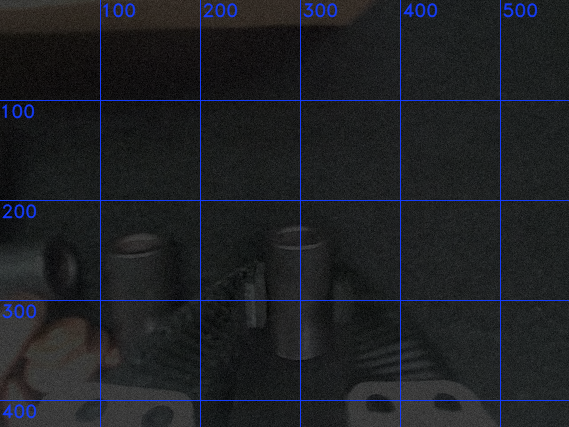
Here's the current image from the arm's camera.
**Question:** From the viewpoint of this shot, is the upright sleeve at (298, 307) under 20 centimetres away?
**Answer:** yes

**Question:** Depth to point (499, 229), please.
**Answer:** As far as I can tell, point (499, 229) is 12.0 centimetres from the camera.

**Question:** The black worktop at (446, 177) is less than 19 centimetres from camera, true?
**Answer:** yes

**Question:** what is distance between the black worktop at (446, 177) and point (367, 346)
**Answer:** The segment joining the black worktop at (446, 177) and point (367, 346) has a length of 5.4 centimetres.

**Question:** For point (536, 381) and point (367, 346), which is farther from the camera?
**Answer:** Of point (536, 381) and point (367, 346), the more remote from the camera is point (536, 381).

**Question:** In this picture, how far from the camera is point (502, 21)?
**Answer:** Point (502, 21) appears at a camera distance of 10.2 centimetres.

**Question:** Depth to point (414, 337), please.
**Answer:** From the lens, point (414, 337) is about 9.4 centimetres away.

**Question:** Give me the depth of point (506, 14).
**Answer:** The camera depth at point (506, 14) is 10.1 centimetres.

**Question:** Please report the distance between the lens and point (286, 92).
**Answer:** Point (286, 92) has a depth from the camera of 11.1 centimetres.

